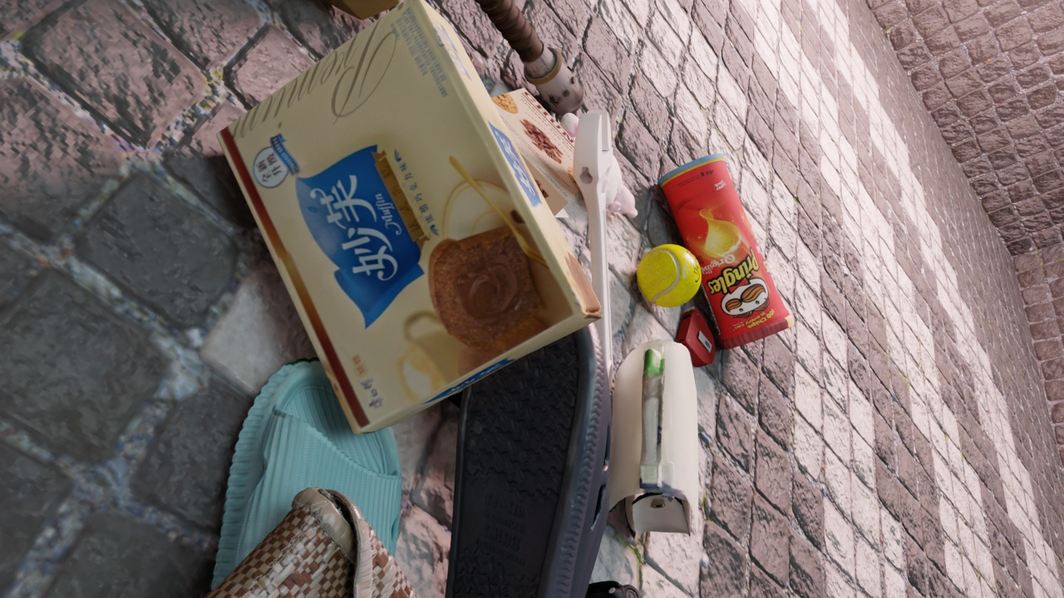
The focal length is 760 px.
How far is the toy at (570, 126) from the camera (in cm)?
77.7
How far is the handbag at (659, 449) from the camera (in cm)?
63.1
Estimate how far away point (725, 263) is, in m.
0.843
